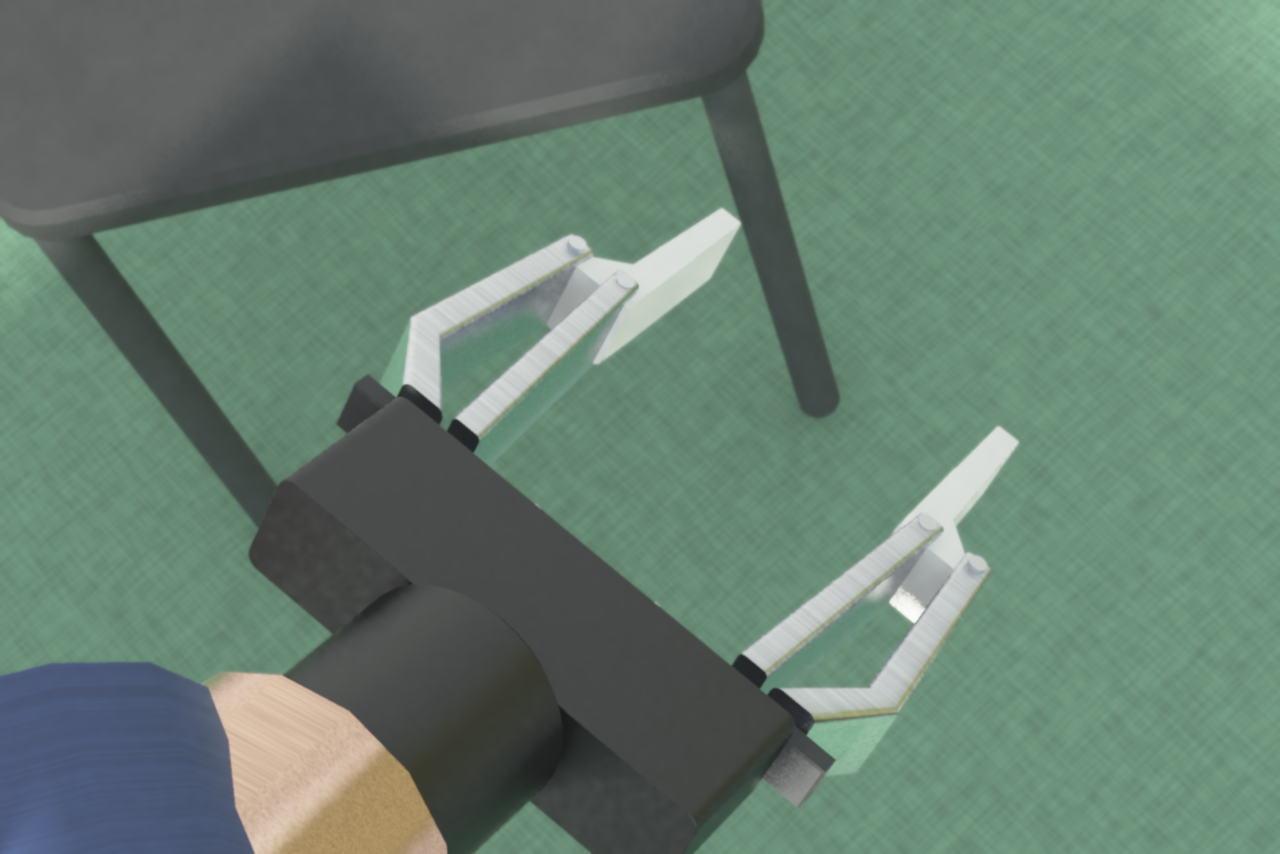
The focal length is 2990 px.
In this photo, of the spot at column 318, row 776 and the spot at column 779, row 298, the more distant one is the spot at column 779, row 298.
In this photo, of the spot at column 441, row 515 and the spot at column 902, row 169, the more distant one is the spot at column 902, row 169.
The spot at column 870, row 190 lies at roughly 7ft from the camera.
